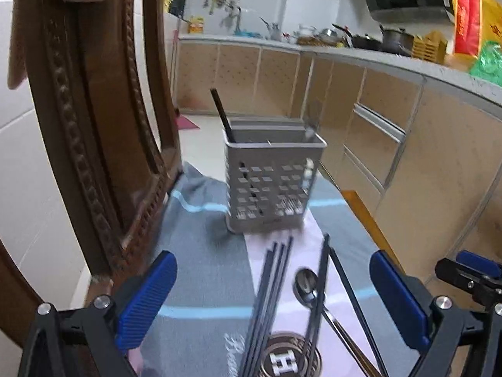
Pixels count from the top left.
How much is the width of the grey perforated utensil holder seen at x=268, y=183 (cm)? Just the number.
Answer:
13.4
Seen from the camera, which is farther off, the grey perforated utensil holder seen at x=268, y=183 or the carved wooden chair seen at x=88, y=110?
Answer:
grey perforated utensil holder
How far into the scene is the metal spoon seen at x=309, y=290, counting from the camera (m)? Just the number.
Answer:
0.289
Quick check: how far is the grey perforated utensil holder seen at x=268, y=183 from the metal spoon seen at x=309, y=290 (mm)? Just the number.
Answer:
160
